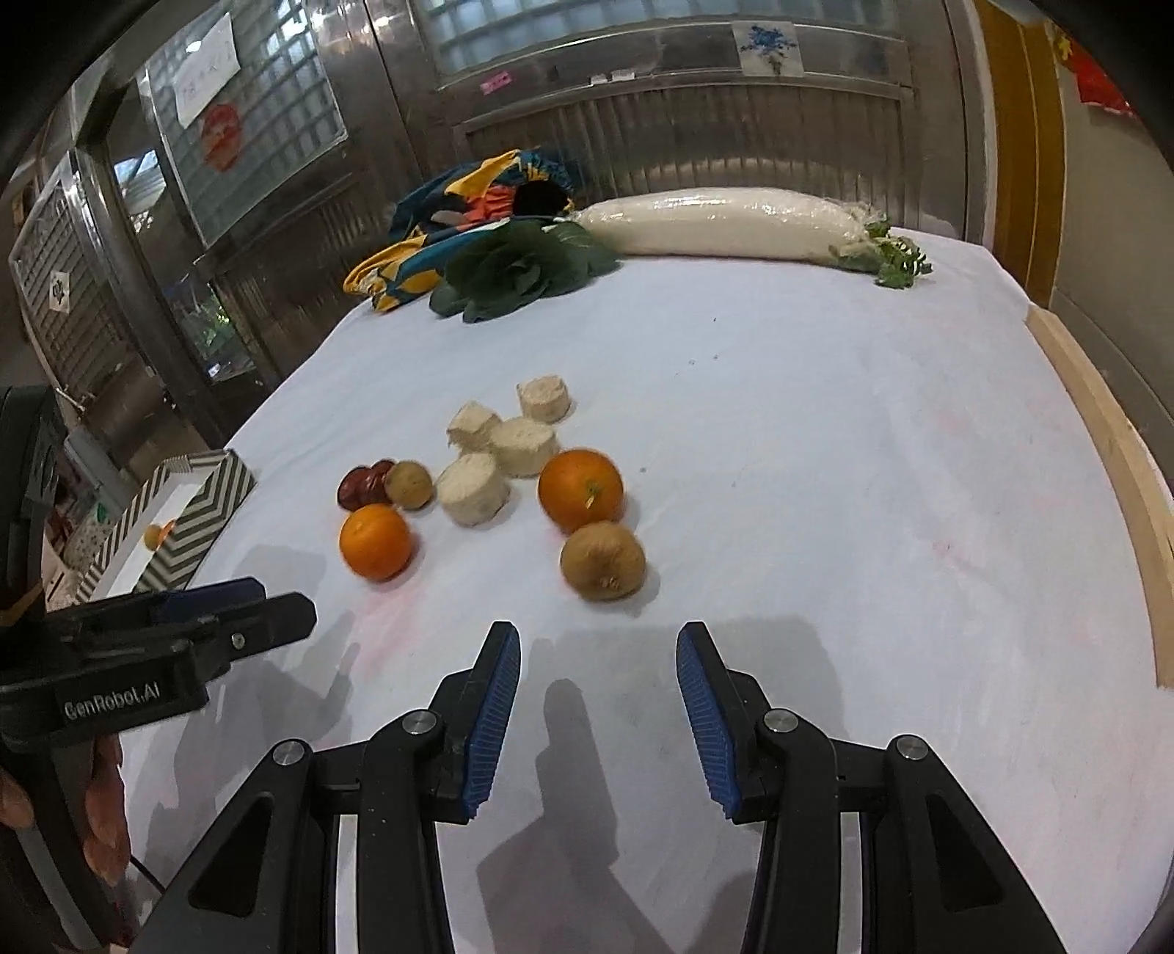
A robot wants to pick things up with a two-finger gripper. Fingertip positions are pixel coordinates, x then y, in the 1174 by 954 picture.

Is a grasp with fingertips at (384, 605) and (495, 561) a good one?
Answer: No

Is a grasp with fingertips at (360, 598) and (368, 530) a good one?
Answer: Yes

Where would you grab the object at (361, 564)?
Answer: [[343, 594], [428, 514]]

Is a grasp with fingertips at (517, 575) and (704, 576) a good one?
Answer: Yes

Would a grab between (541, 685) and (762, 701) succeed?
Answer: No

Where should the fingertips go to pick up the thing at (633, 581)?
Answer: [[570, 618], [643, 535]]

